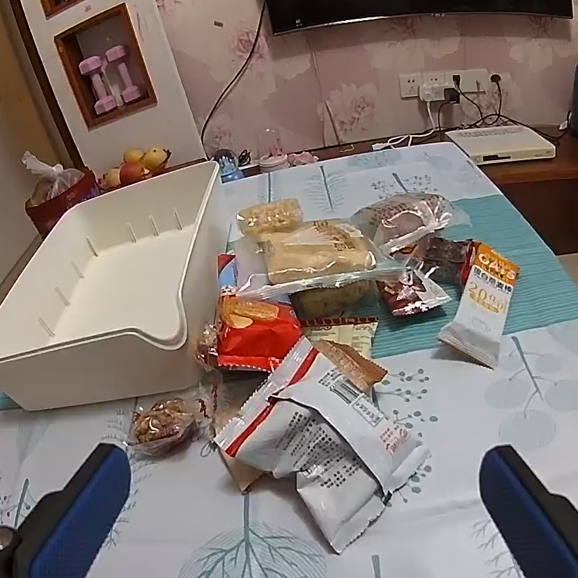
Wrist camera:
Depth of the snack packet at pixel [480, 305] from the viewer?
approximately 0.324 m

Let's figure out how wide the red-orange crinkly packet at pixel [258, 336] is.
approximately 0.058 m

